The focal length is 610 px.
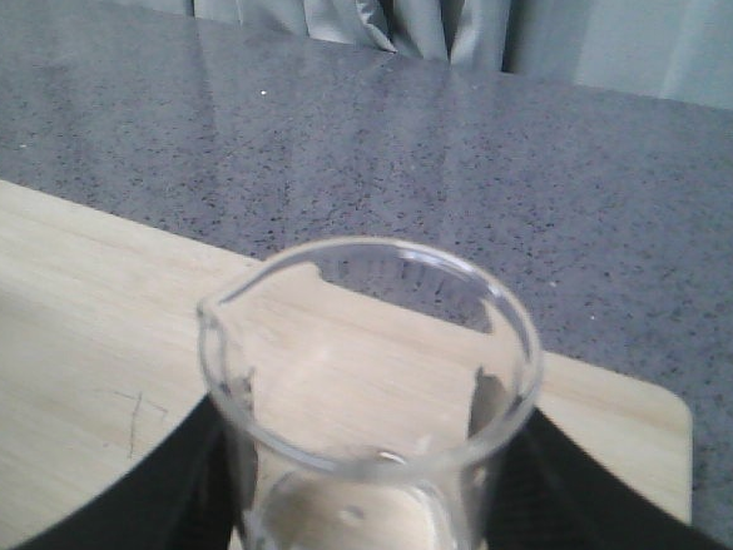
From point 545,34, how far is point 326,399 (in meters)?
0.414

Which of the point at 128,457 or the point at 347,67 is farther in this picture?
the point at 347,67

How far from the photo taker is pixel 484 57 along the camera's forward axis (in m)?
0.457

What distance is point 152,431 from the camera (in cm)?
15.2

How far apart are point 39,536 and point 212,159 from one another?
265 millimetres

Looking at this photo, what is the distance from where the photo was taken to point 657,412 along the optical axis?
0.526ft

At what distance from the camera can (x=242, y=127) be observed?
352 millimetres

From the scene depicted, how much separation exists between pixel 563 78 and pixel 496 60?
56mm

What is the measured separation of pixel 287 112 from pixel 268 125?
0.94 inches

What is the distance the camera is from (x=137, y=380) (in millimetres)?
165

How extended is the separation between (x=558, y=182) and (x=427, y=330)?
7.69 inches

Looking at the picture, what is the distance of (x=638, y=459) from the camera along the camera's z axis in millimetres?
148

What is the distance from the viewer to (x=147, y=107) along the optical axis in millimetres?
369

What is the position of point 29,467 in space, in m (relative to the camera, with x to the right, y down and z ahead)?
(-0.077, 0.044, 0.142)

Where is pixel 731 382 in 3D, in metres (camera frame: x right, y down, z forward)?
(0.115, 0.034, 0.197)

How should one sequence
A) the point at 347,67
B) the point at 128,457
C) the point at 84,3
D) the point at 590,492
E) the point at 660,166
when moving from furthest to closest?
the point at 84,3 > the point at 347,67 > the point at 660,166 > the point at 128,457 > the point at 590,492

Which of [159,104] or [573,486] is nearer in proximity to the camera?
[573,486]

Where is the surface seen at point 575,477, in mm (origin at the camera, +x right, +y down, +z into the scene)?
(28, 27, 82)

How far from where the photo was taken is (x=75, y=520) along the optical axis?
2.83 inches

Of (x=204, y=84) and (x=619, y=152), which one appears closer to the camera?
(x=619, y=152)

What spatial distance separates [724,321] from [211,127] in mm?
272

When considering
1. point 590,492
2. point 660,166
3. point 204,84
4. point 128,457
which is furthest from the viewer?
point 204,84

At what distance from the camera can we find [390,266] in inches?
5.17
